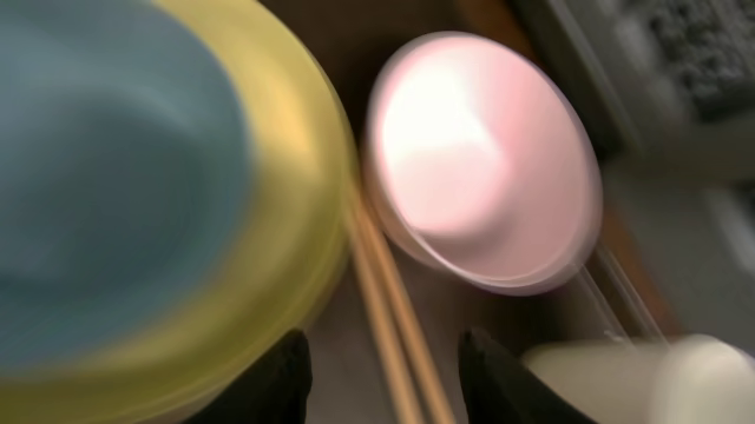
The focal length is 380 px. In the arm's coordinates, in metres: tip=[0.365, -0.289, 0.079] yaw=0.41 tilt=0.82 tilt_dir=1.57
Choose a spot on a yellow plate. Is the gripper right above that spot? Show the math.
Yellow plate: pixel (156, 372)
Going straight down, the gripper lands at: (304, 335)
Gap right in the picture ≈ -0.055 m
Gap up in the picture ≈ -0.012 m
Picture right, in the arm's axes = (cos(yaw), sin(yaw)) = (cos(0.41), sin(0.41)) = (0.917, 0.399)
Picture up, in the arm's axes = (-sin(yaw), cos(yaw)) = (-0.399, 0.917)
Move = gap right * picture right + gap up * picture up = -0.055 * (0.917, 0.399) + (-0.012) * (-0.399, 0.917) = (-0.046, -0.033) m
New position = tip + move = (0.365, -0.289) + (-0.046, -0.033) = (0.319, -0.322) m
Distance to move = sqrt((-0.046)^2 + (-0.033)^2) = 0.057 m
Lined up (within 0.02 m)? 0.057 >= 0.02, so no
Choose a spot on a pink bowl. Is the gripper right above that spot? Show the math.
Pink bowl: pixel (480, 166)
Going straight down, the gripper lands at: (304, 335)
Gap right in the picture ≈ 0.095 m
Gap up in the picture ≈ 0.094 m
Picture right, in the arm's axes = (cos(yaw), sin(yaw)) = (cos(0.41), sin(0.41)) = (0.917, 0.399)
Picture up, in the arm's axes = (-sin(yaw), cos(yaw)) = (-0.399, 0.917)
Move = gap right * picture right + gap up * picture up = 0.095 * (0.917, 0.399) + 0.094 * (-0.399, 0.917) = (0.050, 0.124) m
New position = tip + move = (0.365, -0.289) + (0.050, 0.124) = (0.415, -0.165) m
Distance to move = sqrt(0.050^2 + 0.124^2) = 0.134 m
Lined up (within 0.02 m)? 0.134 >= 0.02, so no
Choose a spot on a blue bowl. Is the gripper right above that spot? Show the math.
Blue bowl: pixel (126, 171)
Going straight down, the gripper lands at: (304, 335)
Gap right in the picture ≈ -0.078 m
Gap up in the picture ≈ 0.066 m
Picture right, in the arm's axes = (cos(yaw), sin(yaw)) = (cos(0.41), sin(0.41)) = (0.917, 0.399)
Picture up, in the arm's axes = (-sin(yaw), cos(yaw)) = (-0.399, 0.917)
Move = gap right * picture right + gap up * picture up = -0.078 * (0.917, 0.399) + 0.066 * (-0.399, 0.917) = (-0.098, 0.029) m
New position = tip + move = (0.365, -0.289) + (-0.098, 0.029) = (0.267, -0.260) m
Distance to move = sqrt((-0.098)^2 + 0.029^2) = 0.102 m
Lined up (within 0.02 m)? 0.102 >= 0.02, so no
